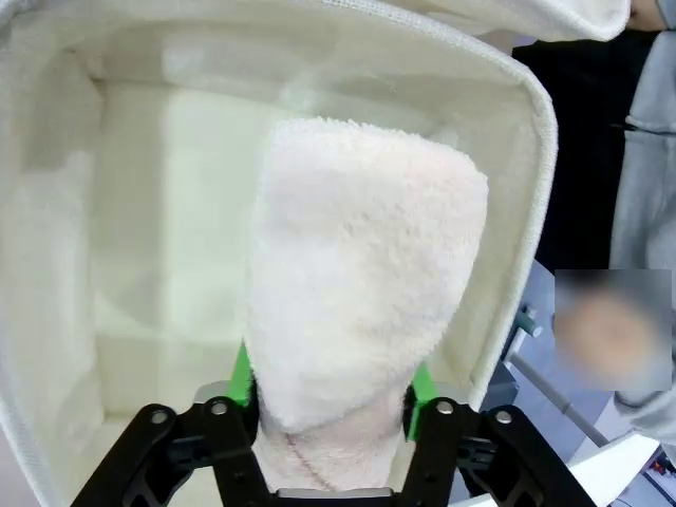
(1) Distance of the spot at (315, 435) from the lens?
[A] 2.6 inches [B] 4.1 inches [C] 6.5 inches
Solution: [B]
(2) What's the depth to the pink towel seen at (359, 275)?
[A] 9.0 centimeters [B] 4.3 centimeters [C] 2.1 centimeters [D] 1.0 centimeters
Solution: [A]
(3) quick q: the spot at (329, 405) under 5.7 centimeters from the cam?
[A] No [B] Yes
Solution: [A]
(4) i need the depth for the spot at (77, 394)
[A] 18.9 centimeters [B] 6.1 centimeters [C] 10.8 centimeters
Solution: [A]
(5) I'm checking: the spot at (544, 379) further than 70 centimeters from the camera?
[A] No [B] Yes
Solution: [B]
